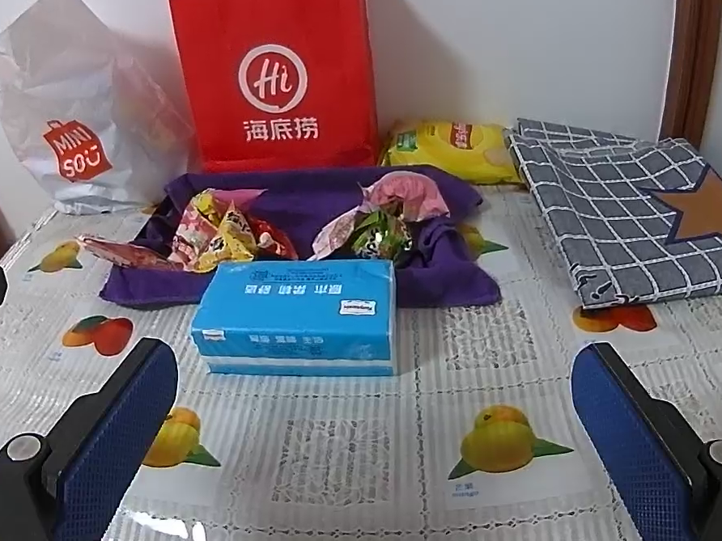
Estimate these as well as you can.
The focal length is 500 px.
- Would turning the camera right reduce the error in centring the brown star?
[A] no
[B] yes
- B
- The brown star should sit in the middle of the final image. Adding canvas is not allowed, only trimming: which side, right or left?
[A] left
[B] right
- A
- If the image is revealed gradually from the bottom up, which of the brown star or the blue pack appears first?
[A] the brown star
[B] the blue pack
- B
